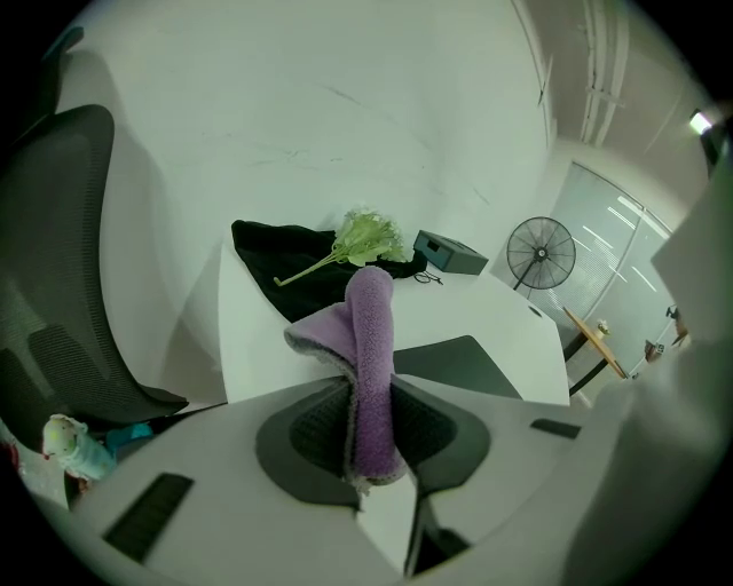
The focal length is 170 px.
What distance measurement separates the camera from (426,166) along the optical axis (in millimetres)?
434

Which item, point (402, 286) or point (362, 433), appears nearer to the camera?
point (362, 433)

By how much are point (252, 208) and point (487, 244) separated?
1.476 meters

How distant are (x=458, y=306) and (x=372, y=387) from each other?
28.6 cm

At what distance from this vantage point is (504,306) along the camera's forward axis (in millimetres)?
406

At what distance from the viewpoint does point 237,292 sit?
17.6cm

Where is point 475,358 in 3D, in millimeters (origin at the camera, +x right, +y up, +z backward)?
(133, -80, -180)

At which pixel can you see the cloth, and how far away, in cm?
(370, 342), 9.9 cm

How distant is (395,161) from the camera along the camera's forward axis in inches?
14.78

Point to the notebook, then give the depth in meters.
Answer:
[474,364], 0.172 meters

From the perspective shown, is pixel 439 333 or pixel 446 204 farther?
pixel 446 204

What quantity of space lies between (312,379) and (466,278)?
20.01 inches

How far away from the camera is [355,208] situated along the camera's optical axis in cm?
33.4

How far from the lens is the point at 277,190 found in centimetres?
27.6

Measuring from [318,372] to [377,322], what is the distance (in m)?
0.076

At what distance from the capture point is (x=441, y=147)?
0.412m

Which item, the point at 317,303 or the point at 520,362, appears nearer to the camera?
the point at 317,303

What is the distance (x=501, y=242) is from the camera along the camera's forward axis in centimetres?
138.2

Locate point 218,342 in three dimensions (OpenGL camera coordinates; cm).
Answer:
(-39.6, -13.5, -37.1)
